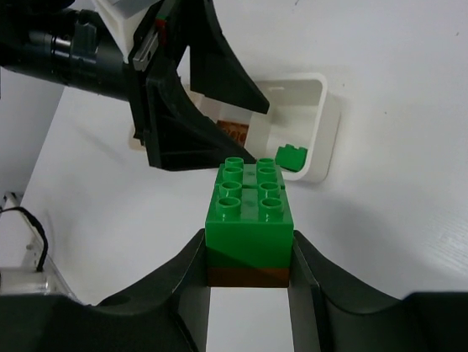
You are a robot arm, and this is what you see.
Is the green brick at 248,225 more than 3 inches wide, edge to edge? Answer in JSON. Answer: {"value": false}
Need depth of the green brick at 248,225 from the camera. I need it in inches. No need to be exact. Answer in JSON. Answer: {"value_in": 5}
